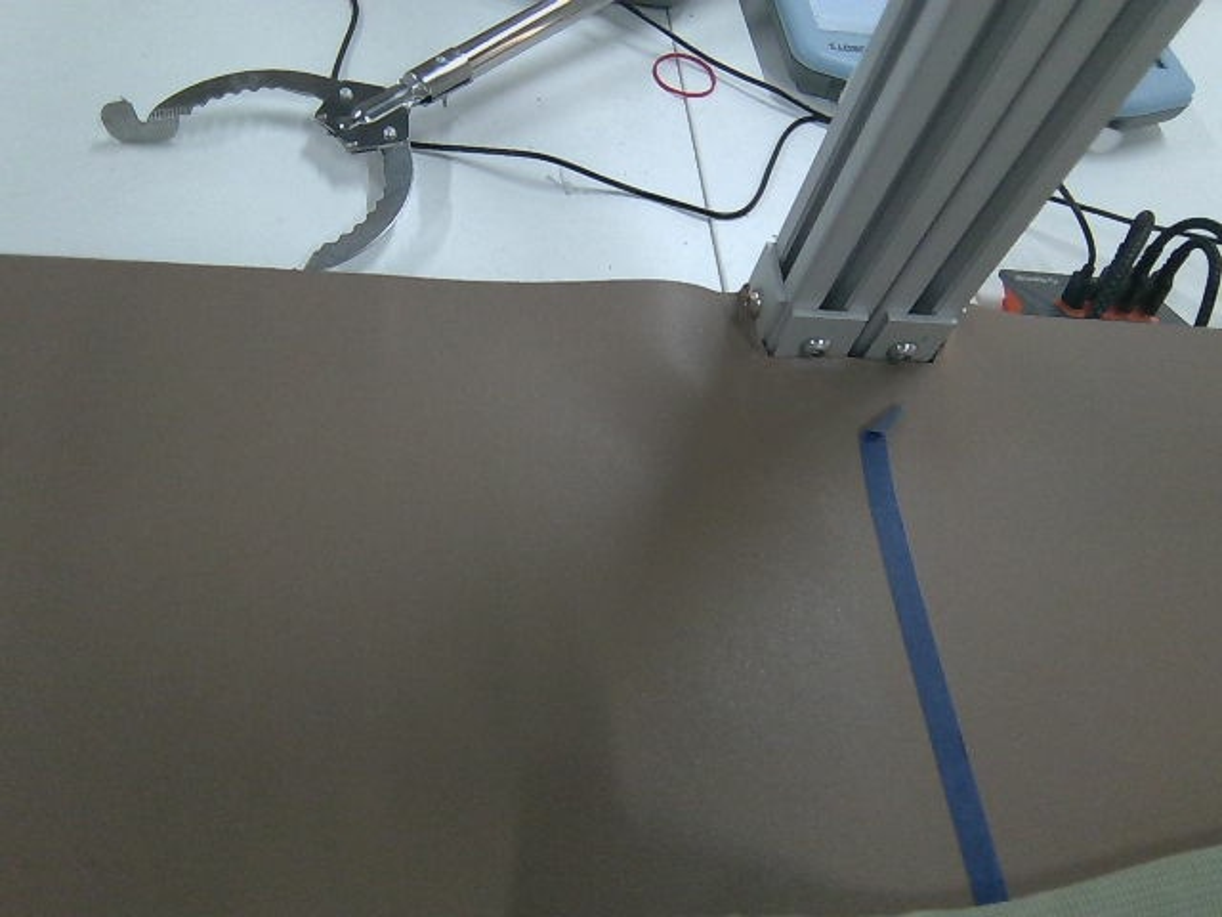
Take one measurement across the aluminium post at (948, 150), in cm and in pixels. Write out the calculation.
True size ≈ 6.9 cm
Edge pixels: (852, 79), (1036, 215)
Apparent size = sqrt((1036 - 852)^2 + (215 - 79)^2) = 229 px
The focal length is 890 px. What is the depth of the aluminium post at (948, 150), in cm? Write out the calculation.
Distance from the camera = focal length * true size / apparent size = 890 * 6.9 / 229 = 26.8 cm
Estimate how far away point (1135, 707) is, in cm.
26.7
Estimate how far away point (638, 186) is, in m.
0.52
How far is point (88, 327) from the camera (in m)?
0.27
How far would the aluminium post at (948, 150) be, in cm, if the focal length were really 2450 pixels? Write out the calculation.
Distance from the camera = focal length * true size / apparent size = 2450 * 6.9 / 229 = 73.8 cm
